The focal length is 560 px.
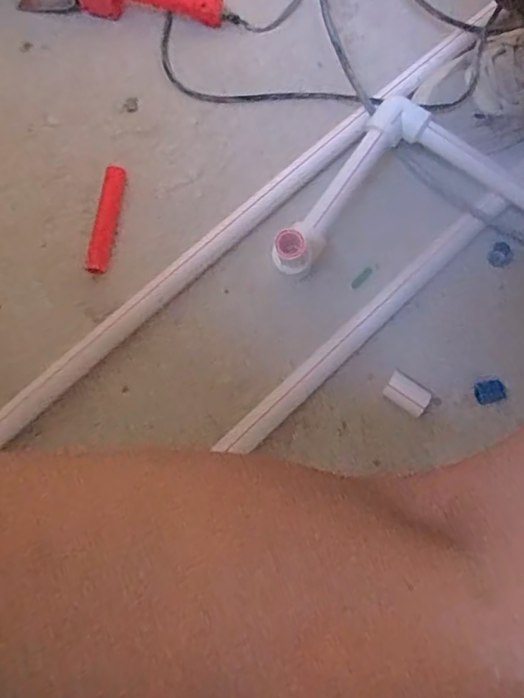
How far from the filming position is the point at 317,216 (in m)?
0.524

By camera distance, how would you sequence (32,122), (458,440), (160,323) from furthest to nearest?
1. (32,122)
2. (160,323)
3. (458,440)

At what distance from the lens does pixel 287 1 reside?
0.624 metres

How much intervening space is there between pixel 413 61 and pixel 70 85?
15.53 inches

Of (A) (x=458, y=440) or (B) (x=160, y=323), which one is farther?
(B) (x=160, y=323)

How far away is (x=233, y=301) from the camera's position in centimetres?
57.2

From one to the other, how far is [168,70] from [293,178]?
213 mm

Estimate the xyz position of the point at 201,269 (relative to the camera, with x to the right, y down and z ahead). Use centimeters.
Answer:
(-5.6, -8.0, 55.9)

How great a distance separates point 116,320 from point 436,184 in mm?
341

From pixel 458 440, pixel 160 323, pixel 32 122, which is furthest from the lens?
pixel 32 122

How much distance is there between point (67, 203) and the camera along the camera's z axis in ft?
2.017

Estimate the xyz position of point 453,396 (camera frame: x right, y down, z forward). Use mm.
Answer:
(183, 43, 527)

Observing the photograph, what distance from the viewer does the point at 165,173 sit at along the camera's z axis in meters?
0.611

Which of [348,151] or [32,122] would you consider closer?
[348,151]

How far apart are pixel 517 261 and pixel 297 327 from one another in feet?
0.759

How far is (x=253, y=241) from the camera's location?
0.569 meters

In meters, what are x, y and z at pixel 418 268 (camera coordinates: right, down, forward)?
(0.158, -0.081, 0.543)

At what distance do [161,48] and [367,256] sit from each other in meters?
0.348

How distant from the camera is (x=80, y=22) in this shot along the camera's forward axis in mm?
653

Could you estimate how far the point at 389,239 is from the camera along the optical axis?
553 millimetres

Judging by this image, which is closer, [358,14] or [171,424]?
[171,424]

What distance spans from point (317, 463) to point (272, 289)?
0.557 ft

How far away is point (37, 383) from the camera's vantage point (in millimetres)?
542
